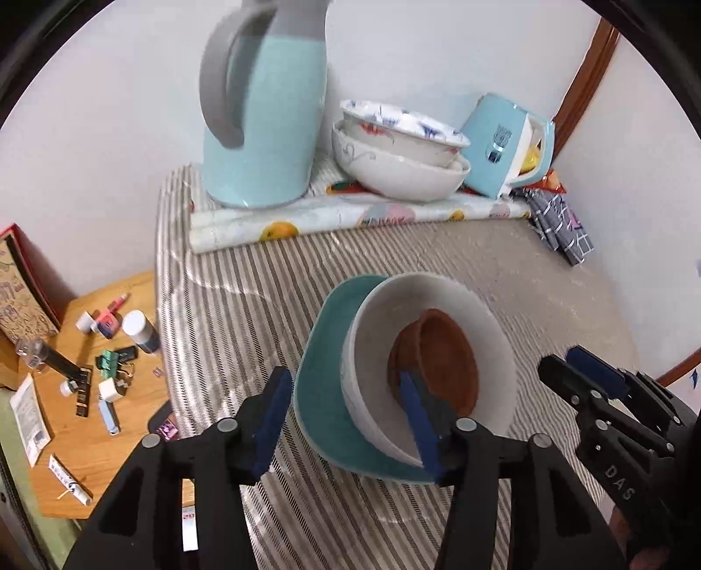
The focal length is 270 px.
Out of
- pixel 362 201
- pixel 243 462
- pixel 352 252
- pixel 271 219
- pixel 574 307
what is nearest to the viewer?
pixel 243 462

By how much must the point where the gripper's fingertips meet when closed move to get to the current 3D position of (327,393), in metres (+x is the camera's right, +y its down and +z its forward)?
(-0.010, 0.015, 0.015)

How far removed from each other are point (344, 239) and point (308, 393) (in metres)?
0.18

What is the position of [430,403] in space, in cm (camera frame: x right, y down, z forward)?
(3.0, 3.5, 8.9)

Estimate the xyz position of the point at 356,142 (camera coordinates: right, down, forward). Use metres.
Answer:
(0.012, -0.177, 0.256)

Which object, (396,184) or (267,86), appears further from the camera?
(396,184)

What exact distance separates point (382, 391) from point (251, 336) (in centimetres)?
11.0

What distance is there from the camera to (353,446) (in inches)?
5.28

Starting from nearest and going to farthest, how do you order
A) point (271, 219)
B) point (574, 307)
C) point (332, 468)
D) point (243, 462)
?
1. point (243, 462)
2. point (332, 468)
3. point (271, 219)
4. point (574, 307)

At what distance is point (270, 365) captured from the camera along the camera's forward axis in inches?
7.50

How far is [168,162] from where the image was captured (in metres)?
0.27

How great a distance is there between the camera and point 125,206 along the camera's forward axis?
0.28 meters

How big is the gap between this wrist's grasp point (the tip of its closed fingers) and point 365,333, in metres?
0.03

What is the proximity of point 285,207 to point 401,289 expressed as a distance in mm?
174

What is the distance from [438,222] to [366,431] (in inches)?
11.98

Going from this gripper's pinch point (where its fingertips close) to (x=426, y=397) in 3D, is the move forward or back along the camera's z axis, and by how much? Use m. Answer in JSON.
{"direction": "back", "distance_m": 0.038}

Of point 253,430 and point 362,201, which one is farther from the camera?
point 362,201

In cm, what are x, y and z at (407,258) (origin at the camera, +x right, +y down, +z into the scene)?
(6.7, -5.1, 28.8)

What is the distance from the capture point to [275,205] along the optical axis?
267 mm

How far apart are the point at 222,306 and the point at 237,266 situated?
43mm

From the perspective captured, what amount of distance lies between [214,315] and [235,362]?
43mm

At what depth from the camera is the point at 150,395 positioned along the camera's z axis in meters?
0.28

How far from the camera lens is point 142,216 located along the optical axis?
30.7 centimetres

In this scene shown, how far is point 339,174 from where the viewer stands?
0.35 metres

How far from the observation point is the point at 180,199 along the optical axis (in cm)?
25.1

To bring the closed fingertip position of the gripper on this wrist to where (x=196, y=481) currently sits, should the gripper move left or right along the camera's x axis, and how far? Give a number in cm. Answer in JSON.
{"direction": "left", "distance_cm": 3.8}

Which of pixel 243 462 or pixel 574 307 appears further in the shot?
pixel 574 307
